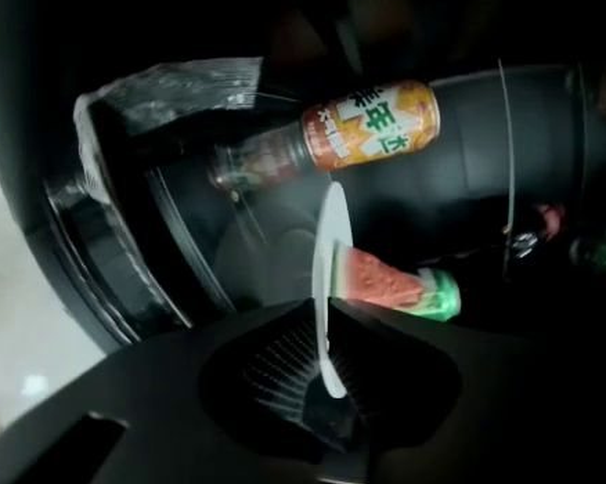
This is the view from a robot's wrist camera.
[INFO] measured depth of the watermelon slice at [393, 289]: 15.5 centimetres
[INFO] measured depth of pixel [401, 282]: 15.7 centimetres
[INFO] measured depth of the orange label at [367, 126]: 14.2 centimetres
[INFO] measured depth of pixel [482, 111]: 17.5 centimetres
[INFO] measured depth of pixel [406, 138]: 14.1 centimetres
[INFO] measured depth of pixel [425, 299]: 20.2 centimetres
